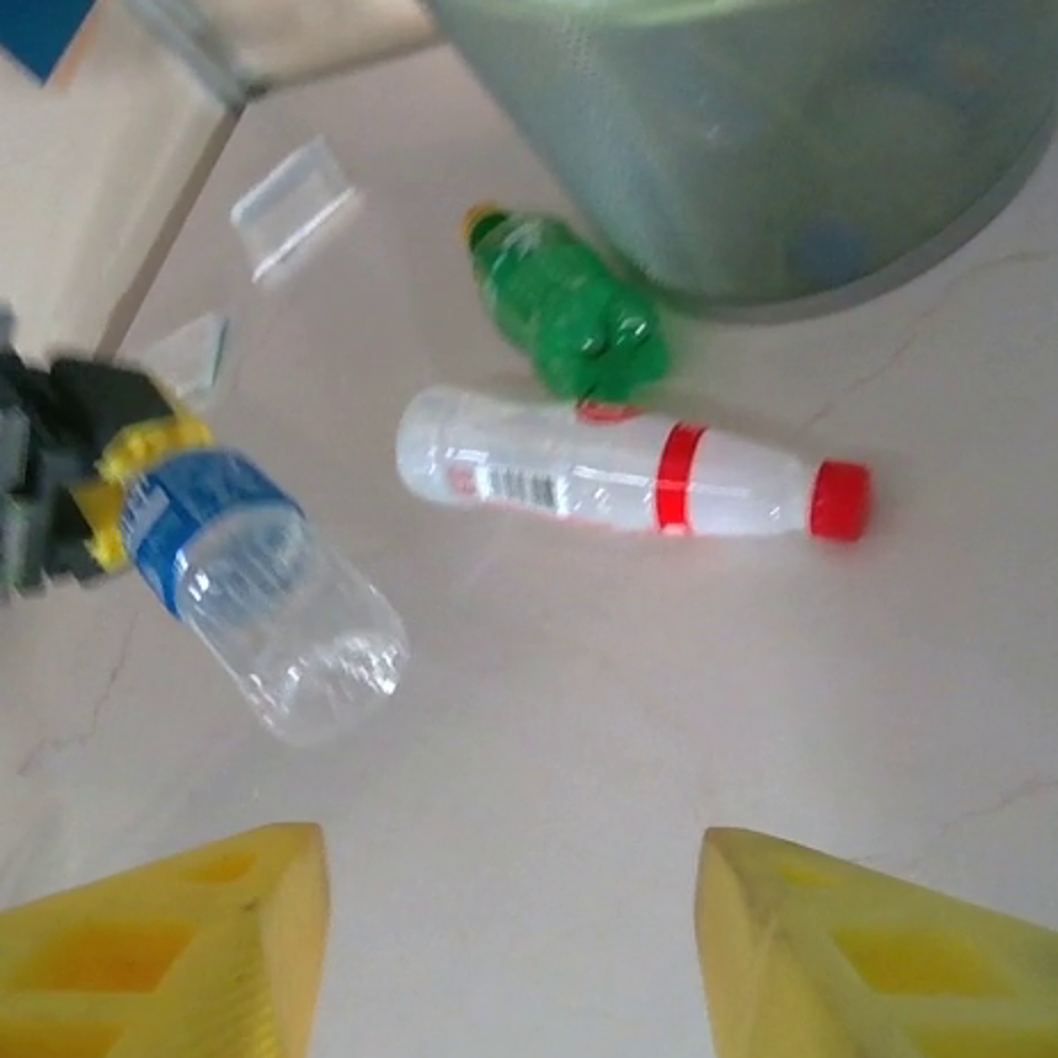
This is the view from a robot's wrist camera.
(1) Depth-wise, the bin or the table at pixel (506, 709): which comes first?
(a) the bin
(b) the table
Solution: (a) the bin
(2) I need to know which is nearer the camera, the green bottle or the red cap.
(a) the green bottle
(b) the red cap
Solution: (b) the red cap
(3) Looking at this picture, how long is the red cap?
(a) 29 mm
(b) 16 mm
Solution: (a) 29 mm
